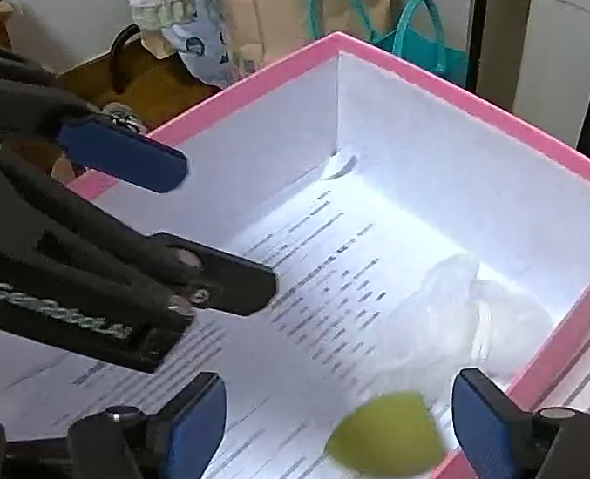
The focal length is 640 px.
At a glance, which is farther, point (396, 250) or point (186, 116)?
point (396, 250)

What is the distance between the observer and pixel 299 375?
340 mm

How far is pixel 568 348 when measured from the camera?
0.303 metres

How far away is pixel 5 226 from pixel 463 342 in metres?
0.224

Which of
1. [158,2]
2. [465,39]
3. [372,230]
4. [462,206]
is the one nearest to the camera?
[462,206]

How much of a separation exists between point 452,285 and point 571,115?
35.58 inches

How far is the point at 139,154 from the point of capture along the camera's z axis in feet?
0.780

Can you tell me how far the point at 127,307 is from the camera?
143 mm

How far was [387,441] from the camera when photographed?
287 millimetres

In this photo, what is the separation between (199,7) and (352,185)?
993 mm

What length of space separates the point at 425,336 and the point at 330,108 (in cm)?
16.5

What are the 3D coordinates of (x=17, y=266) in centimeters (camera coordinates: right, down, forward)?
(-5.5, 0.5, 12.1)

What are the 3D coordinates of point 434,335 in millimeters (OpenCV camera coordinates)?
(66, 46, 303)

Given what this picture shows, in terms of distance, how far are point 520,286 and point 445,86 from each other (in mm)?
125

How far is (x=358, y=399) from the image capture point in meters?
0.328

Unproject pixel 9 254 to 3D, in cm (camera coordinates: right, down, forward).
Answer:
(-5.6, 0.3, 11.9)

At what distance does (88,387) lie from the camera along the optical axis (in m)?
0.329

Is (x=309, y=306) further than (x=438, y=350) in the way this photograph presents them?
Yes

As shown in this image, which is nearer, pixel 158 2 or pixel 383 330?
pixel 383 330

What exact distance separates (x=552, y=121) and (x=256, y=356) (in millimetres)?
942

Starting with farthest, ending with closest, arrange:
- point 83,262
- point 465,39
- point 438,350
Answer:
point 465,39, point 438,350, point 83,262

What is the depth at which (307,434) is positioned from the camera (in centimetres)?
31.7

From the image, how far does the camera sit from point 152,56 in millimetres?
1711
